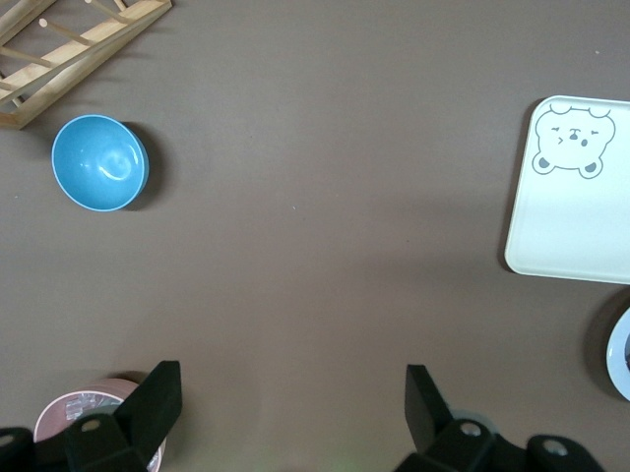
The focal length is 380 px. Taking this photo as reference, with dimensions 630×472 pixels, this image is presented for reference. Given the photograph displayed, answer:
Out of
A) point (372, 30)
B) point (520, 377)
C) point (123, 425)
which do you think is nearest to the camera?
point (123, 425)

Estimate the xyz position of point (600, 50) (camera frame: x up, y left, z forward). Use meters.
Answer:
(0.268, -0.399, 0.535)

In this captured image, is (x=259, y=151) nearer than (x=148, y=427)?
No

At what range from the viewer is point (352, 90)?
0.56m

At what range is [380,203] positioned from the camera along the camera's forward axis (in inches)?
23.15

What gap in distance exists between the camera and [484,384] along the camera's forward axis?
0.64 meters

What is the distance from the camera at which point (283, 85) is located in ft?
1.84

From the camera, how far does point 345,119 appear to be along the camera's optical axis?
0.57 metres

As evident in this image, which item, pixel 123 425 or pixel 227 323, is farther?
pixel 227 323

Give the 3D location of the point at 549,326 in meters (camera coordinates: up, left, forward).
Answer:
(-0.141, -0.377, 0.616)

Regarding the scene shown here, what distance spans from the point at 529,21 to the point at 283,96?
0.36 meters

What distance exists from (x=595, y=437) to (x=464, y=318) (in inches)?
12.58

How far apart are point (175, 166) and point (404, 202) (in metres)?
0.36

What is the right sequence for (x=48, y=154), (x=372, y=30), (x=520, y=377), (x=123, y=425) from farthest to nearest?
1. (x=520, y=377)
2. (x=48, y=154)
3. (x=372, y=30)
4. (x=123, y=425)

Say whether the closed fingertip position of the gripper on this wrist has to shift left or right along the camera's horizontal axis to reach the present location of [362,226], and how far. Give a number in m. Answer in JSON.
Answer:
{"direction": "right", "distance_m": 0.080}

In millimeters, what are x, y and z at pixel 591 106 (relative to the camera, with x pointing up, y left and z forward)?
(193, -394, 546)

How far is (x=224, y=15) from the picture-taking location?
54.4 centimetres

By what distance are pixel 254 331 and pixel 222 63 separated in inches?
16.60

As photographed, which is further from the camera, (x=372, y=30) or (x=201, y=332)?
(x=201, y=332)

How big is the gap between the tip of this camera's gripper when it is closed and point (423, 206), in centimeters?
47.0

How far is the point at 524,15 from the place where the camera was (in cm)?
53.0

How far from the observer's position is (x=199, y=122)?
1.884 feet

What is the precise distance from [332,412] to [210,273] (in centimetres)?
31.8

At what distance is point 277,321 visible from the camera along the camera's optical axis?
2.071ft

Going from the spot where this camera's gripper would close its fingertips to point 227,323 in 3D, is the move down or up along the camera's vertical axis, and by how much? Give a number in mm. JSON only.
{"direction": "down", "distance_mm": 75}

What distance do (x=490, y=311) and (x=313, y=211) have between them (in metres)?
0.33

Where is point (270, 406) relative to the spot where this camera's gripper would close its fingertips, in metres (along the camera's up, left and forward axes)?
(-0.227, 0.073, 0.497)
